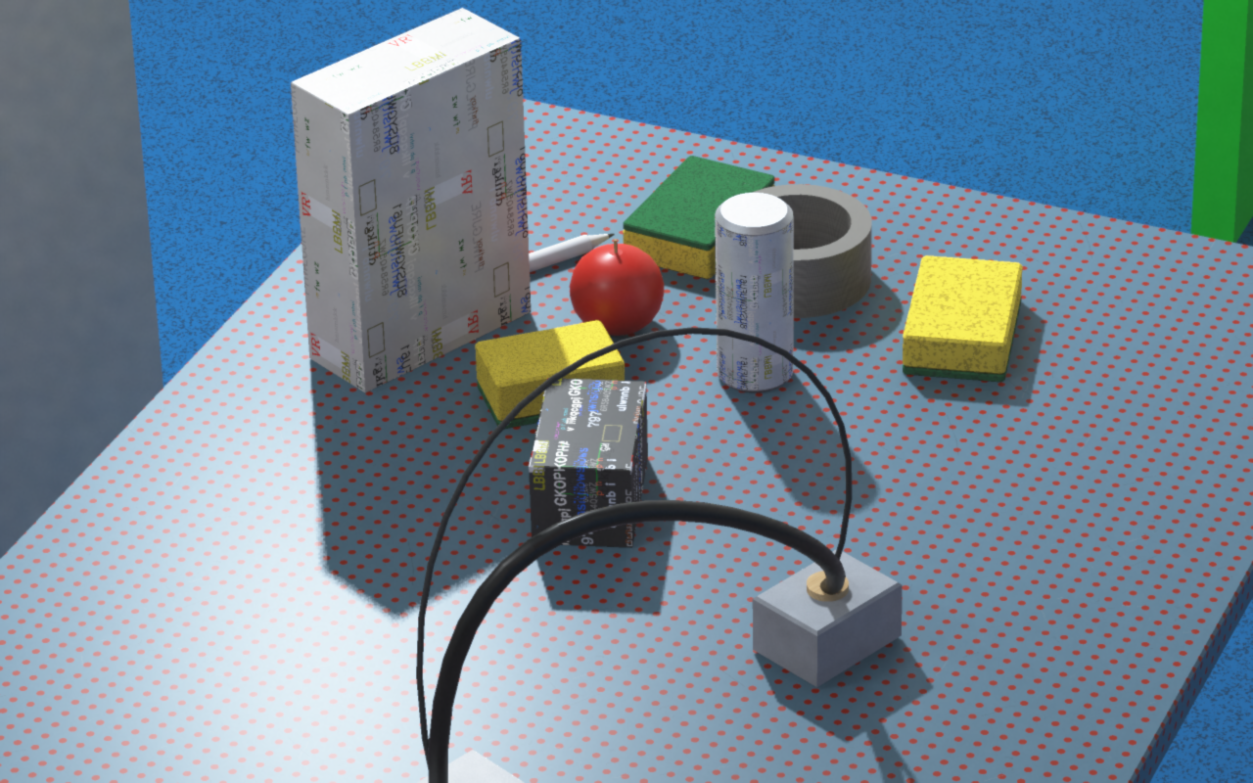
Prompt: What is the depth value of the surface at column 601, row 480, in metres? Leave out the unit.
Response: 2.98

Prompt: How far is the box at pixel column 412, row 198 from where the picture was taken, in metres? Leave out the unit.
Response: 3.13

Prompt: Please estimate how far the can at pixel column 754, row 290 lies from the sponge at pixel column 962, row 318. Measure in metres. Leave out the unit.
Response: 0.16

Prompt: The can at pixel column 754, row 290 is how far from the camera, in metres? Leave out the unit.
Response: 3.11

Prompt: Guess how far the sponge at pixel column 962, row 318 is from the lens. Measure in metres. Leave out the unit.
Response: 3.18

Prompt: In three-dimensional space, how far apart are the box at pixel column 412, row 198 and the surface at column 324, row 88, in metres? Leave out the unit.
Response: 0.10

